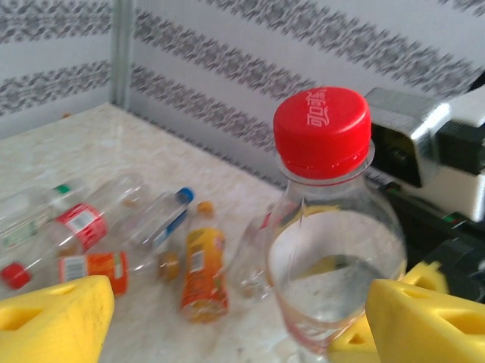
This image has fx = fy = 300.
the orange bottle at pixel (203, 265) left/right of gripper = Left.
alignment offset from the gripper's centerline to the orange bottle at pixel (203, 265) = 50 mm left, 210 mm down.
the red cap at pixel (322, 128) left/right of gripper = Right.
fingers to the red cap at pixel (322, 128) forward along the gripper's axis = 17 mm.
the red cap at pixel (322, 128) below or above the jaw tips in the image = Above.
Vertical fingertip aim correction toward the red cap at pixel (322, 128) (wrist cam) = Up.
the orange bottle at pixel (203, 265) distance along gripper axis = 252 mm.
